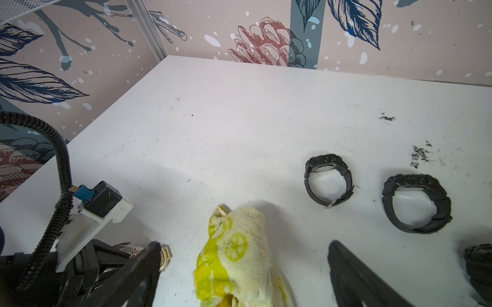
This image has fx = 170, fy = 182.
Which side edge, left or right, could the watch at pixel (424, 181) reach with the shorter sideways trip?
Right.
If the goal is to get the watch nearer the photo's vertical midline, should I tap its right or left side?
Right.
